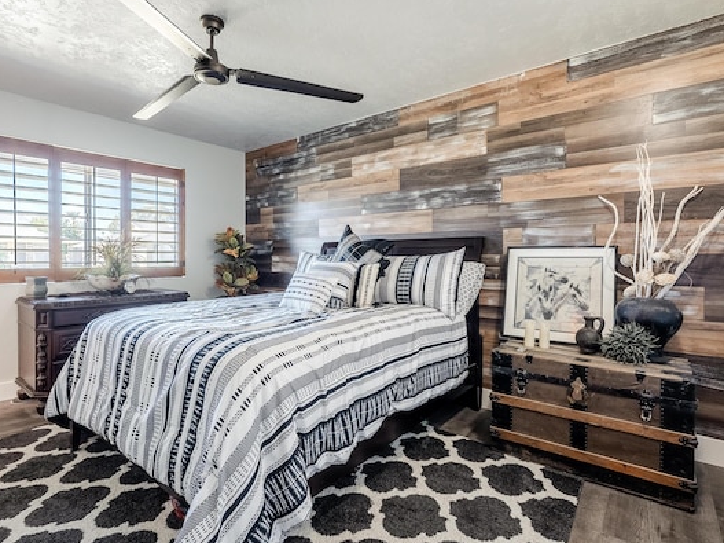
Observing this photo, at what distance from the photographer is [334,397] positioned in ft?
5.89

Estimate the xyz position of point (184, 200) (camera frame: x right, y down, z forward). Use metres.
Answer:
(-2.07, -0.83, 4.40)

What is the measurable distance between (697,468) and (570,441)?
81 cm

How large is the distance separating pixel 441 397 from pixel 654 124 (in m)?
2.23

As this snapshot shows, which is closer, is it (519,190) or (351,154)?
(519,190)

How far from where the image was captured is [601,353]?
2.40 meters

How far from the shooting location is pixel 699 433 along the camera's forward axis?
2493mm

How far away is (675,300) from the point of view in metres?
2.53

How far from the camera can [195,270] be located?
4554 mm

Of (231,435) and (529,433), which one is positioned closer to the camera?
(231,435)

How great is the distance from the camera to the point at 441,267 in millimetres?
2980

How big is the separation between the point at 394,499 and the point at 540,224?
2152 mm

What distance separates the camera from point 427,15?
90.0 inches

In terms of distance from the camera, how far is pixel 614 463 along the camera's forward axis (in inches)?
83.6

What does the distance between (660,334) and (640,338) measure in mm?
123

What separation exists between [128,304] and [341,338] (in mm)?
2450

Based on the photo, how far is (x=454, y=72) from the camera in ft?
9.92

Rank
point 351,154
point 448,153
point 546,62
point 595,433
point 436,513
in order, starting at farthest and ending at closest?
point 351,154, point 448,153, point 546,62, point 595,433, point 436,513

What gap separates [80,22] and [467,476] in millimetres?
3392

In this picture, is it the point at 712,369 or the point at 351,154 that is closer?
the point at 712,369

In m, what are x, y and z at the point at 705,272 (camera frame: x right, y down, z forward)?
(2.00, 0.01, 2.46)

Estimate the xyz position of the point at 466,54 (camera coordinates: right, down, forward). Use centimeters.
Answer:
(71, -151, 275)

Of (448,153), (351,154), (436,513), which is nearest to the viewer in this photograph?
(436,513)
